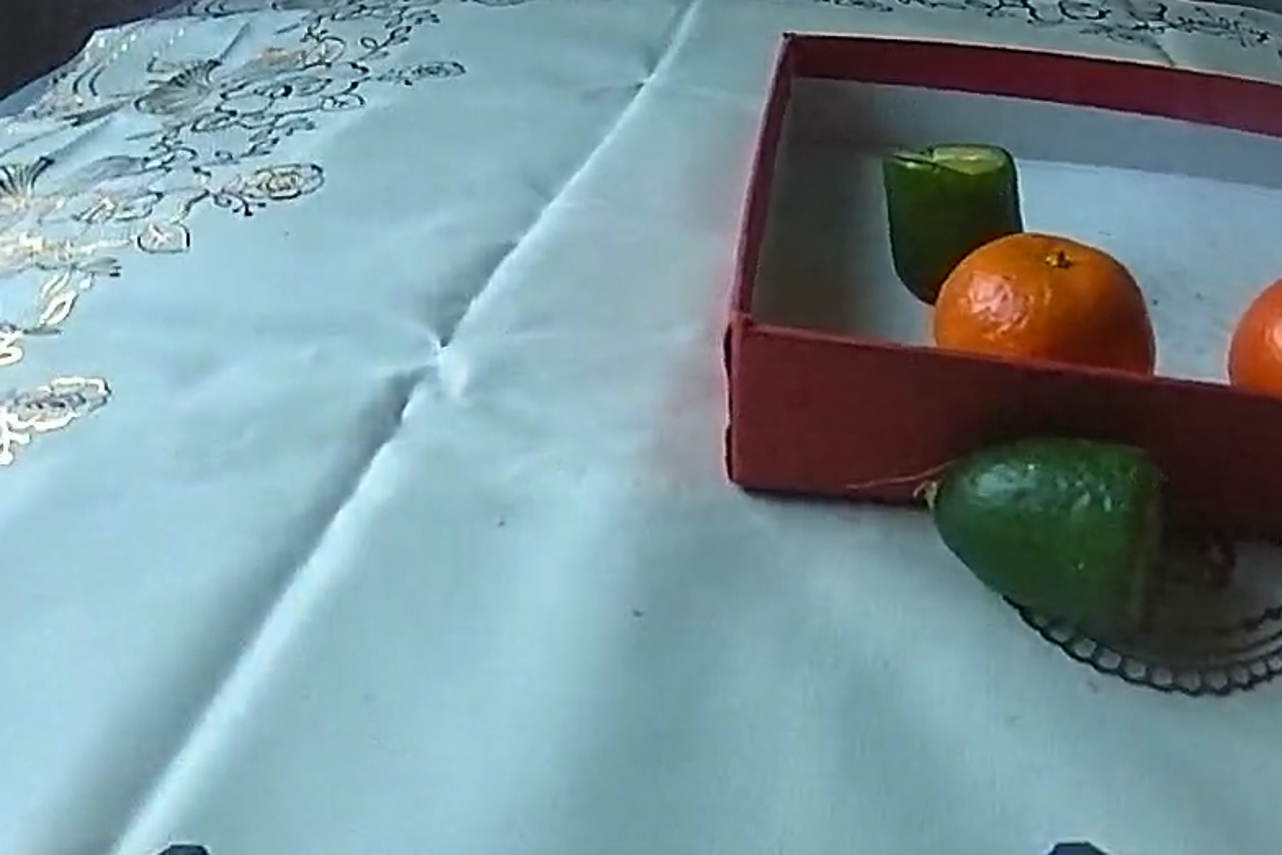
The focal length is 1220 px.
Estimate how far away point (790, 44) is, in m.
0.337
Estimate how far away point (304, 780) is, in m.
0.171
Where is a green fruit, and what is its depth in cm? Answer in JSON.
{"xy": [1060, 520], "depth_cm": 18.3}
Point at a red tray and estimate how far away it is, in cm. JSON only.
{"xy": [1215, 180], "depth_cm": 33.3}
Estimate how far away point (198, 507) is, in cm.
22.4
